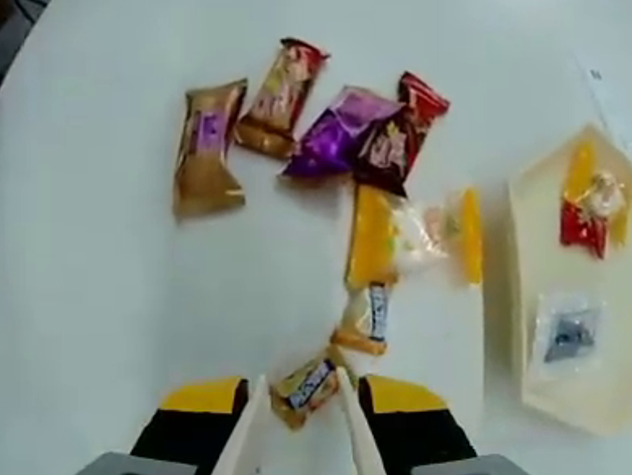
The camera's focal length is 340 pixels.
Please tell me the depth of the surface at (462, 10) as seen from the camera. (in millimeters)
243 millimeters
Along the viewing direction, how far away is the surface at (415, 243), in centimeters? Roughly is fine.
17 centimeters
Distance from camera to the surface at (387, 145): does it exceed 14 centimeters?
yes
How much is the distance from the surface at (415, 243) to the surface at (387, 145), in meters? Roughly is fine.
0.06 meters
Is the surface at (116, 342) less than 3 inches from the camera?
no
